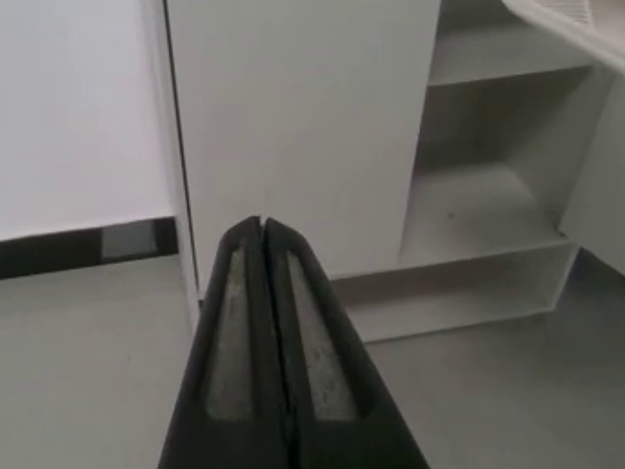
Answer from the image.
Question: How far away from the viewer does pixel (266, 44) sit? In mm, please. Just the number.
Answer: 496

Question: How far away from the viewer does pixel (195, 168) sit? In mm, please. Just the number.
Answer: 537

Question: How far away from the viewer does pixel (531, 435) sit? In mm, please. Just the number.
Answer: 691

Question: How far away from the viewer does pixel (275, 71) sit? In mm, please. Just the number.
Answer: 512

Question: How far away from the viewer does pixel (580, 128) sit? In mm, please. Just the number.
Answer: 696

